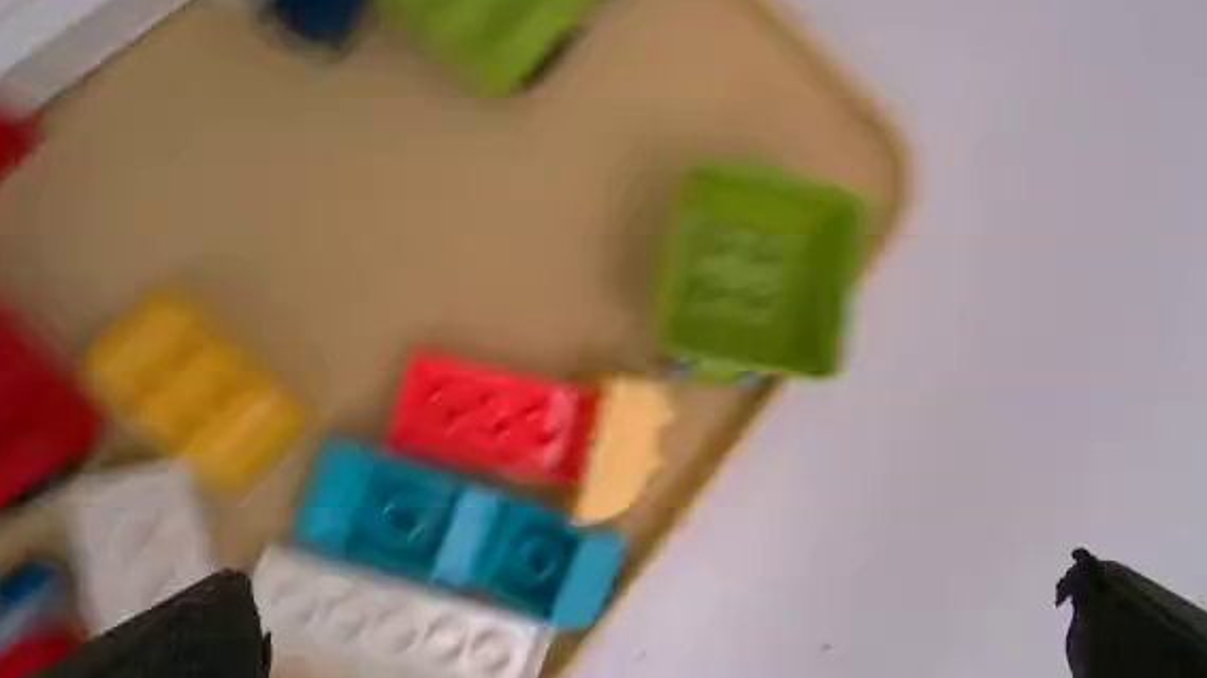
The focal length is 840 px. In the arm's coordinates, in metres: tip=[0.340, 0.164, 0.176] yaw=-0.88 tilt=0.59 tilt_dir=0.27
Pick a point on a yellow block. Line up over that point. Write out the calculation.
Yellow block: pixel (197, 391)
Spot straight below the gripper: (518, 460)
Error right in the image ≈ -0.097 m
Error up in the image ≈ 0.023 m
Image right, in the arm's axes = (cos(yaw), sin(yaw)) = (cos(-0.88), sin(-0.88)) = (0.637, -0.771)
Image up, in the arm's axes = (-sin(yaw), cos(yaw)) = (0.771, 0.637)
Move = error right × image right + error up × image up = -0.097 × (0.637, -0.771) + 0.023 × (0.771, 0.637) = (-0.044, 0.089) m
New position = tip + move = (0.340, 0.164) + (-0.044, 0.089) = (0.296, 0.253) m
Distance to move = √((-0.044)² + 0.089²) = 0.099 m
Lined up to begin with (within 0.02 m)? 0.099 ≥ 0.02, so no
